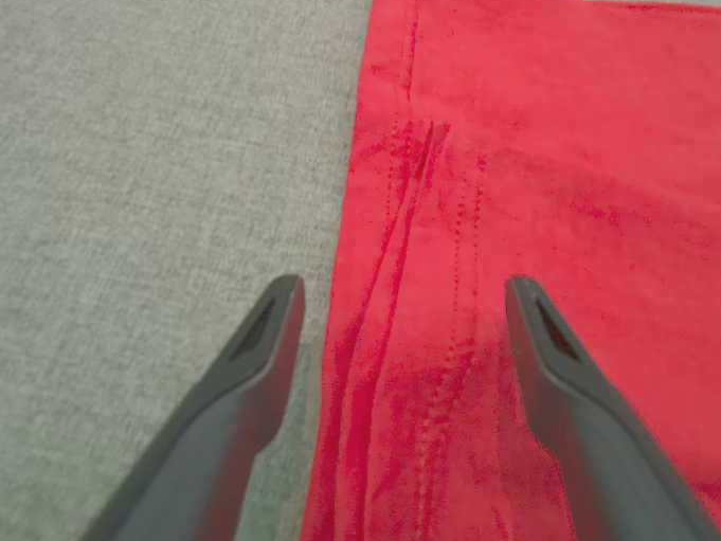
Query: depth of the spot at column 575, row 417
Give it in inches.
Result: 2.9 inches.
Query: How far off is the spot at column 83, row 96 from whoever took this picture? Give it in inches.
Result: 6.2 inches.
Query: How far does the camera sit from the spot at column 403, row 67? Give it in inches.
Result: 6.7 inches.
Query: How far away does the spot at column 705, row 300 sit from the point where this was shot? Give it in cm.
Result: 12.7 centimeters.
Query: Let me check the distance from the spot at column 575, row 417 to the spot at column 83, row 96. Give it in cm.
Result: 15.9 centimeters.
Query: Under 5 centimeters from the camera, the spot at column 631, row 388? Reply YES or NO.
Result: NO.
